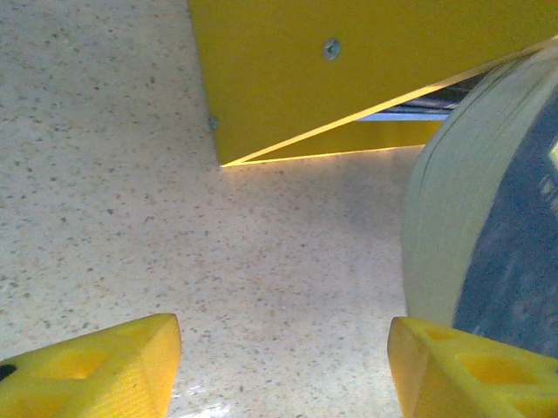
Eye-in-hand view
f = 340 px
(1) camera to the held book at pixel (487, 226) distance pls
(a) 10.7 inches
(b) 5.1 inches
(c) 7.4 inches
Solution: b
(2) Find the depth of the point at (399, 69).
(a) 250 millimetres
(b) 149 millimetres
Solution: b
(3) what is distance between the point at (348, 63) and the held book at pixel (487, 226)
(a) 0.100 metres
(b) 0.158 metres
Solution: a
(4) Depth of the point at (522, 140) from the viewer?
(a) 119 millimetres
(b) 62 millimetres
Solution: a
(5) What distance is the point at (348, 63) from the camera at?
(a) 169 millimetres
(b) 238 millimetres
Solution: a
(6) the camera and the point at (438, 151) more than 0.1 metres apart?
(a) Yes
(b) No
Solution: a
